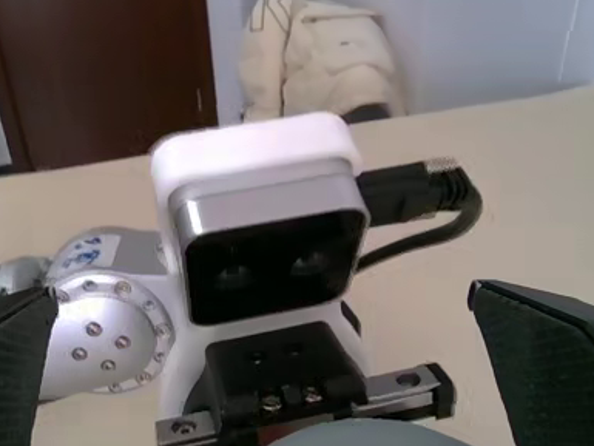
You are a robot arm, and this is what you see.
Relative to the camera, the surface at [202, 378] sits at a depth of 175 millimeters.
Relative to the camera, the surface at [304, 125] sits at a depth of 152 millimeters.
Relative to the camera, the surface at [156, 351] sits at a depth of 227 millimeters.
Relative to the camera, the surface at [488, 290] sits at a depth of 102 millimeters.
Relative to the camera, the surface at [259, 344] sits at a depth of 167 millimeters.
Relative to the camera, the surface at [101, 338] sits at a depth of 217 millimeters.
